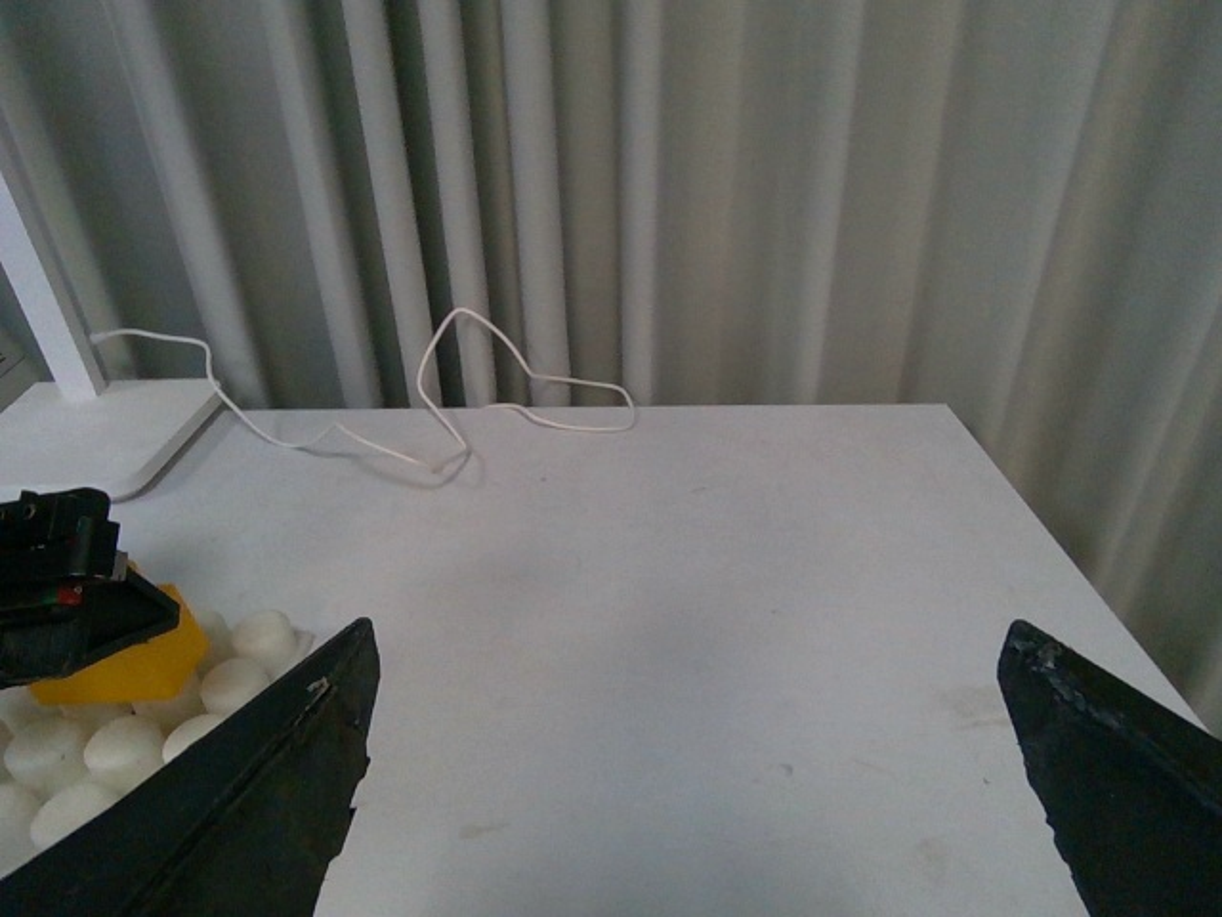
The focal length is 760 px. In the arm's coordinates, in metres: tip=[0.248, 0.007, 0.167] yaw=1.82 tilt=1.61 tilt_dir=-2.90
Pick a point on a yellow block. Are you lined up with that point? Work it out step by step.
Yellow block: pixel (149, 669)
Going straight down, the gripper lands: below the picture
Offset right in the picture ≈ -0.196 m
Offset up in the picture ≈ 0.149 m
Picture right, in the arm's axes = (cos(yaw), sin(yaw)) = (cos(1.82), sin(1.82)) = (-0.247, 0.969)
Picture up, in the arm's axes = (-sin(yaw), cos(yaw)) = (-0.969, -0.247)
Move = offset right * picture right + offset up * picture up = -0.196 * (-0.247, 0.969) + 0.149 * (-0.969, -0.247) = (-0.096, -0.227) m
Goal = tip + move = (0.248, 0.007) + (-0.096, -0.227) = (0.152, -0.220) m
Distance to move = sqrt((-0.096)^2 + (-0.227)^2) = 0.246 m
Lined up (within 0.02 m)? 0.246 >= 0.02, so no
